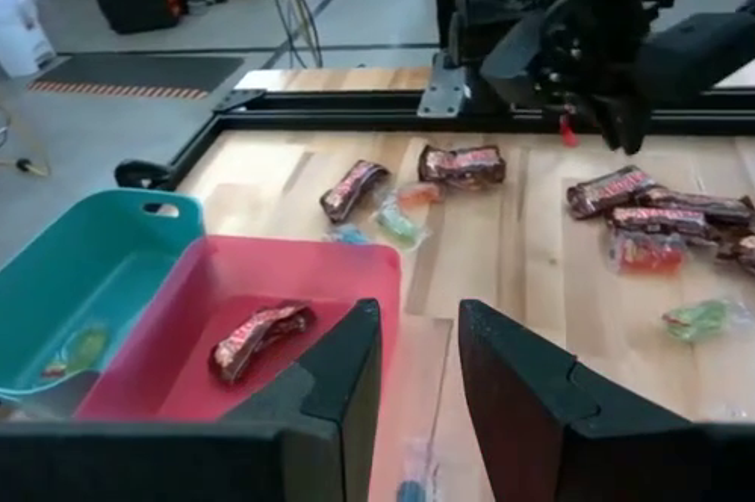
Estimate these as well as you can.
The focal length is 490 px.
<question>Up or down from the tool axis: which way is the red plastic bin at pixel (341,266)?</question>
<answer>To aim directly at the red plastic bin at pixel (341,266), the end effector must shift, in its own frame, down.</answer>
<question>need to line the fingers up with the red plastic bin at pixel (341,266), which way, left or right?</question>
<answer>To bring the tool in line with the red plastic bin at pixel (341,266), nudge it left.</answer>
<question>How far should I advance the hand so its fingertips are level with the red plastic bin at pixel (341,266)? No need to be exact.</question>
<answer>Ignoring sideways offset, the red plastic bin at pixel (341,266) is ahead of the fingertips along the gripper's axis by 28 centimetres.</answer>
